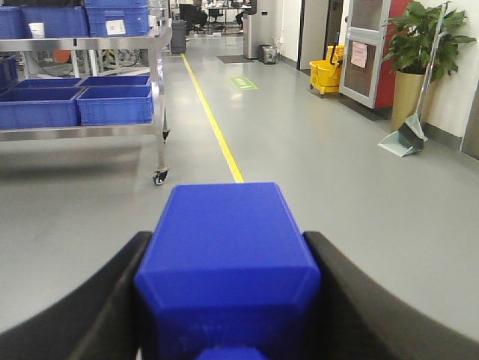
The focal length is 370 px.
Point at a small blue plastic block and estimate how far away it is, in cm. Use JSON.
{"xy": [228, 277], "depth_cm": 8.7}
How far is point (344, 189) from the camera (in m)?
2.239
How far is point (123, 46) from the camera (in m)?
1.943
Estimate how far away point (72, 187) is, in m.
2.251
